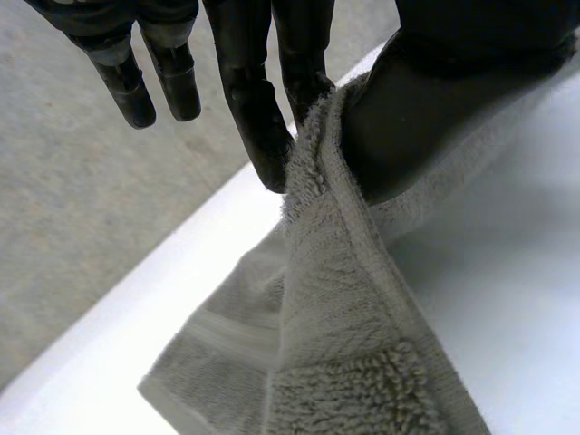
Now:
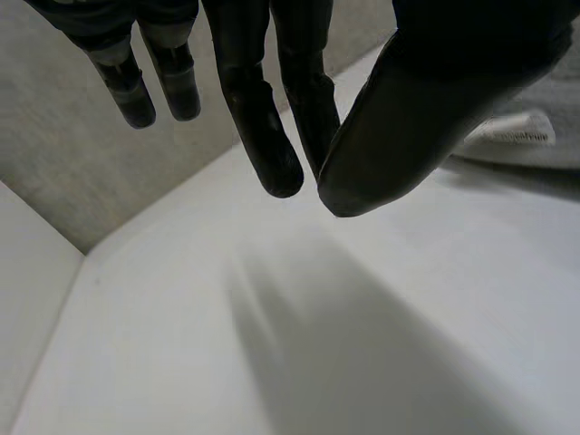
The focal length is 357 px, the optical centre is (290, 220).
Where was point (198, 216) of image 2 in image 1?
[116, 342]
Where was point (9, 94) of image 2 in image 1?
out of view
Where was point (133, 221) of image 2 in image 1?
[44, 357]
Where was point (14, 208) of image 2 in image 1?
out of view
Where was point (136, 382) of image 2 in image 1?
out of view
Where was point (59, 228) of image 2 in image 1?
out of view
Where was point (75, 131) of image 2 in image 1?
out of view
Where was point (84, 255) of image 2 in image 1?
out of view
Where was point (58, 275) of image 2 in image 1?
out of view
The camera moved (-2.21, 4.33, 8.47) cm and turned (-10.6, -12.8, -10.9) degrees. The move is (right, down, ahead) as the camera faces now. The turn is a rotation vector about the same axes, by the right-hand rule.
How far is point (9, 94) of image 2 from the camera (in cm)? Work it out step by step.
Match in image 1: out of view, so can't triangulate
Depth by eye: about 55.8 cm
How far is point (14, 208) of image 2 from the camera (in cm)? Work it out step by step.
Match in image 1: out of view, so can't triangulate
Depth by eye: about 56.1 cm
